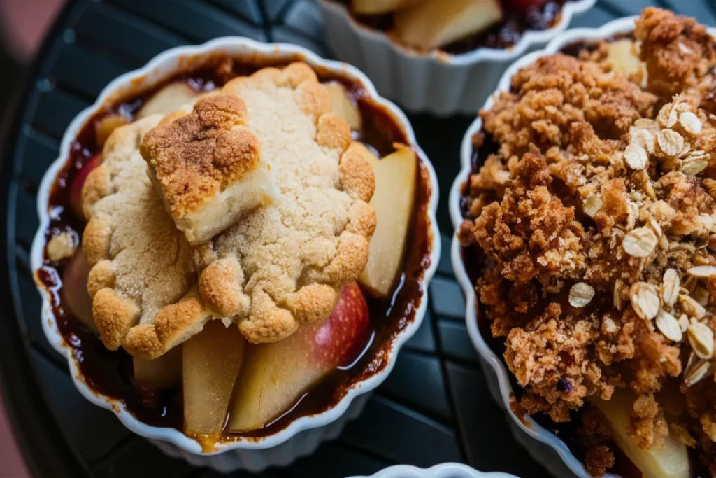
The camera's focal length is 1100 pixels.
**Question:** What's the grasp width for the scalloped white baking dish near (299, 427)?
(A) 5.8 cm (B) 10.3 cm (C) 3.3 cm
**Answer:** B

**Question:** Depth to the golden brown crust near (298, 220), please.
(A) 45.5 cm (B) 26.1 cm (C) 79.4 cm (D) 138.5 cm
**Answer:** B

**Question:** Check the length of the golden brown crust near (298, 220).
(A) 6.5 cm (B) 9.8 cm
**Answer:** A

